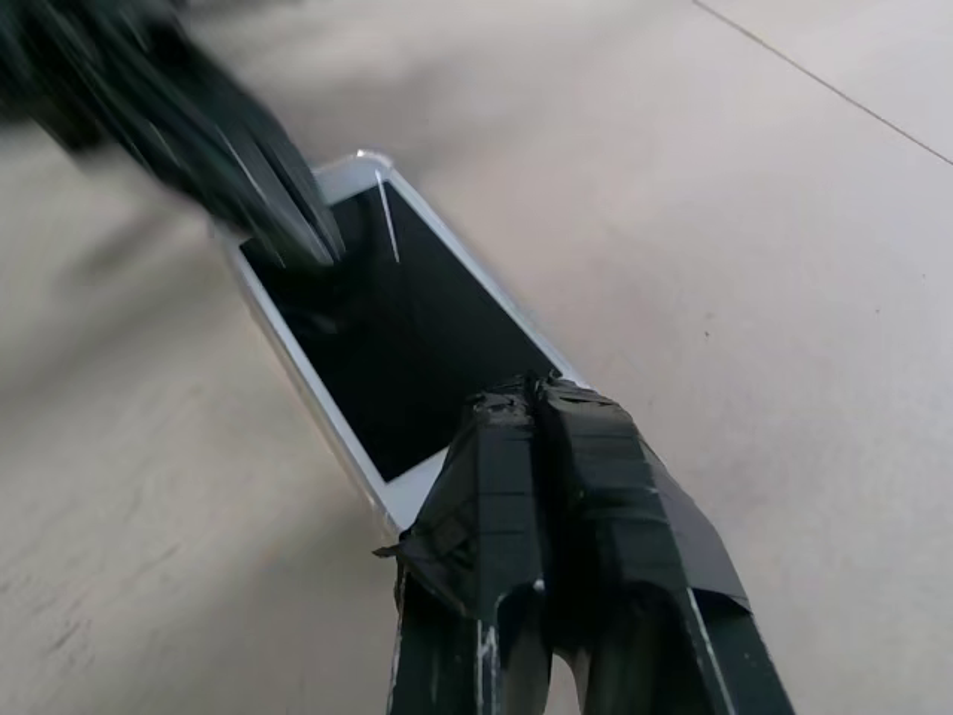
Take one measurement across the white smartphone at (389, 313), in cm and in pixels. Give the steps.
Real span ≈ 6.0 cm
Endpoints: (299, 388), (466, 250)
Span in the image = √((466 - 299)² + (388 - 250)²) = 217 px
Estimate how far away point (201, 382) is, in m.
0.151
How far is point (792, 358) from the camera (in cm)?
15.9
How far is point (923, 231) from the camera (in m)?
0.183
